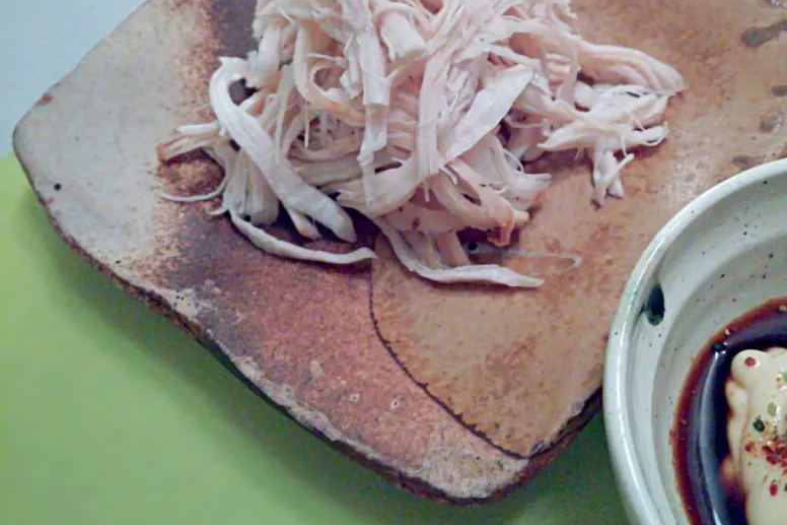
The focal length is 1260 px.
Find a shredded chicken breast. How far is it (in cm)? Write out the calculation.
Position in the image: (418, 84)
Endpoints: (158, 149), (669, 68)
Size in the image = sqrt((669 - 158)^2 + (149 - 68)^2) = 517 px
Physical size: about 12.9 cm
Distance from the camera = focal length * physical size / size in the image = 1260 * 12.9 / 517 = 31.4 cm
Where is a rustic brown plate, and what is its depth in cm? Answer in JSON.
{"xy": [391, 322], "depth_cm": 29.4}
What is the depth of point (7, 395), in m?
0.303
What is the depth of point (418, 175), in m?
0.302
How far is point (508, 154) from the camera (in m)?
0.317
